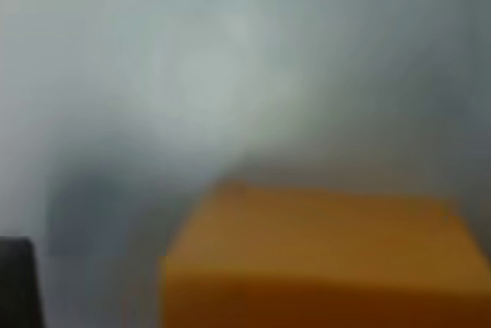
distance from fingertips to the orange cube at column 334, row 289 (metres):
0.03
